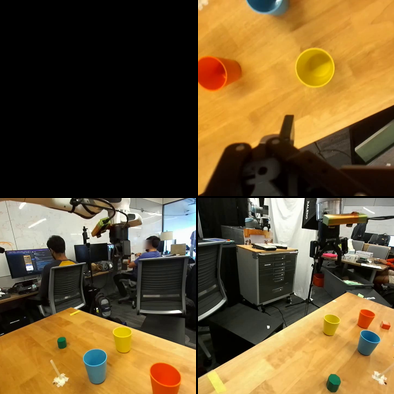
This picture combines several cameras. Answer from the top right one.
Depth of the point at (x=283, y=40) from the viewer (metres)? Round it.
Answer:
Along the camera's viewing axis, the point at (x=283, y=40) is 0.48 metres out.
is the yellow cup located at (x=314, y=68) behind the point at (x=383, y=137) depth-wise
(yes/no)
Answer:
no
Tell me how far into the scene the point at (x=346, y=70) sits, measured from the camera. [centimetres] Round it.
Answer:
Measured from the camera, the point at (x=346, y=70) is 46 centimetres away.
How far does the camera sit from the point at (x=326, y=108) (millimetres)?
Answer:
Along the camera's viewing axis, the point at (x=326, y=108) is 491 millimetres out.
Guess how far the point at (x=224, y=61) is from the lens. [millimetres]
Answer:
The point at (x=224, y=61) has a depth from the camera of 451 millimetres.
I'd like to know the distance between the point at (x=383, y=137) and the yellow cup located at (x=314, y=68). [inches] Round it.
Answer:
The point at (x=383, y=137) and the yellow cup located at (x=314, y=68) are 20 inches apart.
